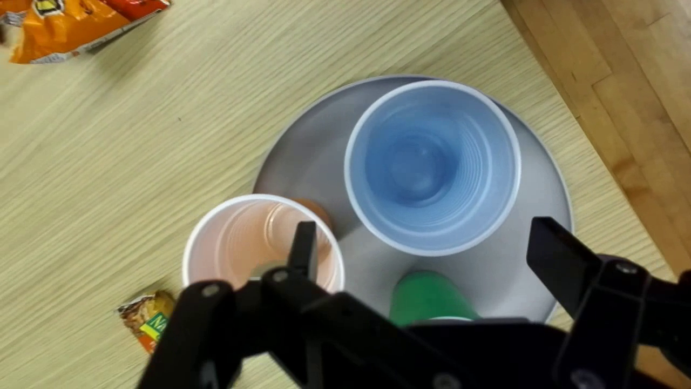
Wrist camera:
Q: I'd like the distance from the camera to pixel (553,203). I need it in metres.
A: 0.324m
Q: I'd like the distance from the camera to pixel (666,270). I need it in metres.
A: 0.328m
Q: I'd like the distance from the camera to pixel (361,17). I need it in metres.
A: 0.323m
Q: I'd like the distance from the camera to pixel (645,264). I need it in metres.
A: 0.328m
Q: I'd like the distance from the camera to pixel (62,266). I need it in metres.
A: 0.374m
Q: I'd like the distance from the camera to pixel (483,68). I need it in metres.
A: 0.321m
